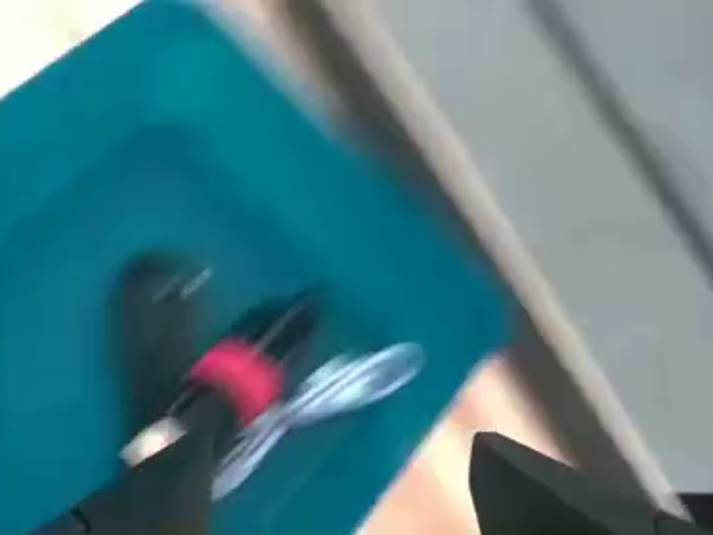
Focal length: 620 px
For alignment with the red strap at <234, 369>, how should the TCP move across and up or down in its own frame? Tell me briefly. Move 30 mm left and 36 mm down.
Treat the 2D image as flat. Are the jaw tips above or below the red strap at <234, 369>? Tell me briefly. The jaw tips appear below the red strap at <234, 369> in the 2D image.
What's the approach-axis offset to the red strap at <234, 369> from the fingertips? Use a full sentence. Depth-wise, along the approach, the red strap at <234, 369> lies in front of the fingers by 123 mm.
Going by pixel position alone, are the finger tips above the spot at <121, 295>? No.
